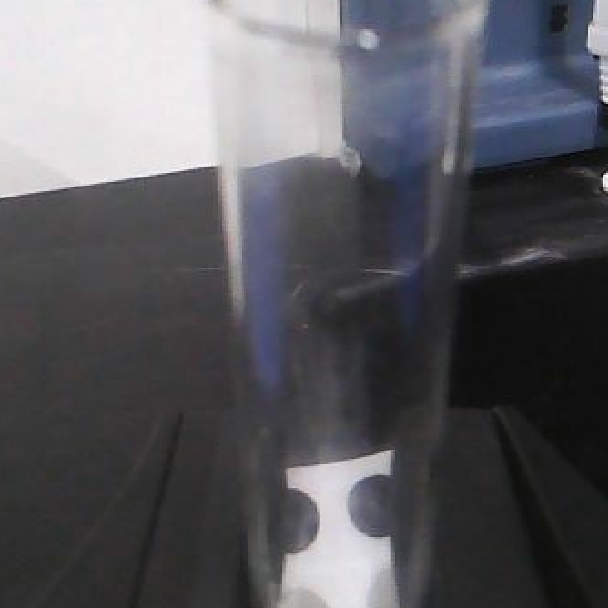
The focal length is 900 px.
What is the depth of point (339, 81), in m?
0.075
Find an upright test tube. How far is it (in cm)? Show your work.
Pixel: (339, 192)
Endpoints: (232, 319), (452, 319)
Size in pixels = 452 - 232 = 220 px
True size: about 2.1 cm
Distance from the camera = focal length * true size / size in pixels = 900 * 2.1 / 220 = 8.6 cm
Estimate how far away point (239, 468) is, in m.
0.095
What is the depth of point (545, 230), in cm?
54.2
